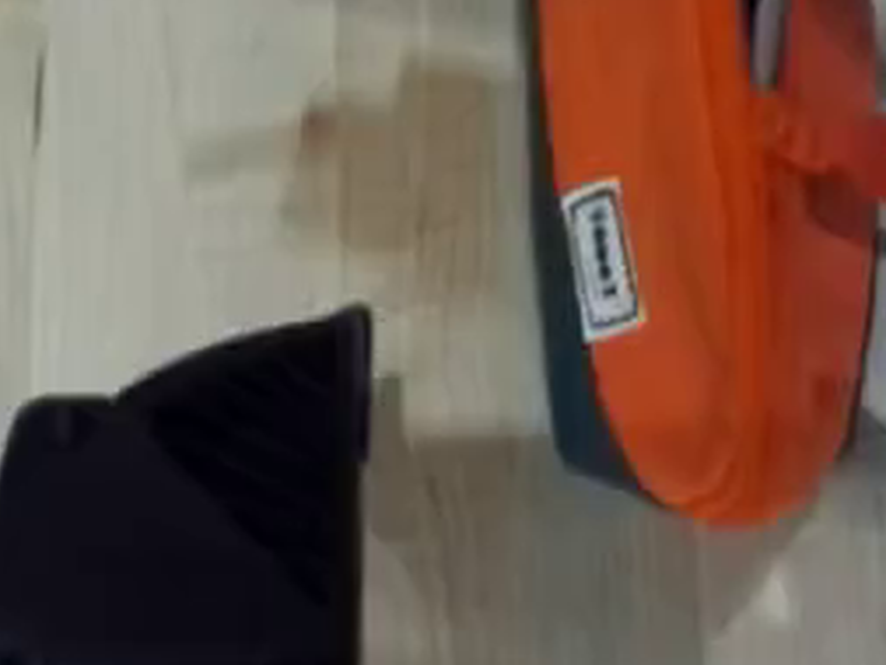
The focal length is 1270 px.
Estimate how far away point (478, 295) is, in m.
0.356
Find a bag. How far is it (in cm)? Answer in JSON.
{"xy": [719, 82], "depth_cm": 25.9}
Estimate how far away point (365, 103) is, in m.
0.373
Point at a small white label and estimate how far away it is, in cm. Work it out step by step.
Location: (604, 253)
Edge pixels: (588, 182), (613, 334)
Size in pixels = √((613 − 588)² + (334 − 182)²) = 154 px
True size ≈ 3.7 cm
Distance = focal length × true size ÷ size in pixels = 1270 × 3.7 ÷ 154 = 30.5 cm
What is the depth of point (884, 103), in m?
0.357
